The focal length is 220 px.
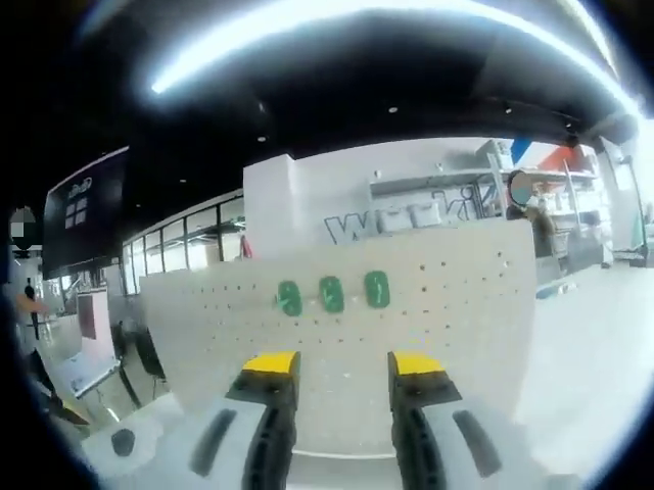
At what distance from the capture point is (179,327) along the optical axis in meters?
0.29

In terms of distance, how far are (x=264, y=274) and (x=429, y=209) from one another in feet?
6.51

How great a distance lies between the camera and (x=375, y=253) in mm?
233

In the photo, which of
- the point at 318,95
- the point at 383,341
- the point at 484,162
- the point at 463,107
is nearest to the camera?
the point at 383,341

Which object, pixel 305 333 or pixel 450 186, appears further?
pixel 450 186

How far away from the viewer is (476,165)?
2.43 meters

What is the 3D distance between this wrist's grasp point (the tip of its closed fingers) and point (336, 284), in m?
0.12

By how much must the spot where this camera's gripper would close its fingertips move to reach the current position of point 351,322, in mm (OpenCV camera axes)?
(1, 27, 111)

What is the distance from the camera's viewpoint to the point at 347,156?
109.08 inches

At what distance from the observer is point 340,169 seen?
2.78 metres

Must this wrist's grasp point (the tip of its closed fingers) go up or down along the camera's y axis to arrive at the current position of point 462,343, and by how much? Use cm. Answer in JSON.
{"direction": "down", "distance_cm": 5.8}

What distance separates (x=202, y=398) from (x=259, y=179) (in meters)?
2.92

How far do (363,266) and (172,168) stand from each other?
3495 millimetres

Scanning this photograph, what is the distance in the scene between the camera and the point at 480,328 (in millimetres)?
212

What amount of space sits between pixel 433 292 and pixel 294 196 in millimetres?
2717

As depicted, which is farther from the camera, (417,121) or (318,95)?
(417,121)

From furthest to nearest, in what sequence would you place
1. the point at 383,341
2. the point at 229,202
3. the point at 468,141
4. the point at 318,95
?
the point at 229,202 → the point at 468,141 → the point at 318,95 → the point at 383,341

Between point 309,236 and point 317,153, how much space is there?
120.7cm

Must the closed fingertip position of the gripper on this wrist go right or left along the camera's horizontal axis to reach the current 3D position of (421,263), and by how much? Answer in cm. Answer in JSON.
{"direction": "right", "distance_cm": 7.7}

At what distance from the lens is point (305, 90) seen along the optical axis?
5.494ft

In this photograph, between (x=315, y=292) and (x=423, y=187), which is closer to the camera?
(x=315, y=292)

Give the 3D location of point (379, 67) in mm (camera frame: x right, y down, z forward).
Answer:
(357, -1681, 1437)

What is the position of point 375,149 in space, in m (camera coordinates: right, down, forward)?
(0.474, -1.376, 2.699)

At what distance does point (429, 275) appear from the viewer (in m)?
0.22

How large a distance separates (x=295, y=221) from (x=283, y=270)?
2.51m

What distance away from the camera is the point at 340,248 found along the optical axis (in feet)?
0.79

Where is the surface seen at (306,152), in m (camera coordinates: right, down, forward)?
(-0.490, -1.385, 2.816)
